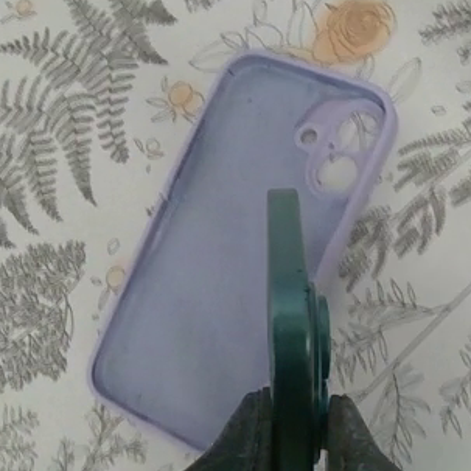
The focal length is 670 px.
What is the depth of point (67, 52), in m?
0.299
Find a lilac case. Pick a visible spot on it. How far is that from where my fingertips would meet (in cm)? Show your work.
Where the fingertips would meet: at (304, 410), depth ~ 14.9 cm
Lilac case: at (294, 120), depth ~ 26.3 cm
Forward = object depth - fingertip depth = 26.3 - 14.9 = 11.4 cm
Right of the fingertips ~ -0.6 cm
Down from the fingertips ~ -10.0 cm
Total distance = sqrt(forward**2 + right**2 + down**2) = sqrt(11.4**2 + (-0.6)**2 + (-10.0)**2) = 15.2 cm
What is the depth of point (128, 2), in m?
0.293
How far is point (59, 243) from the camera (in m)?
0.287
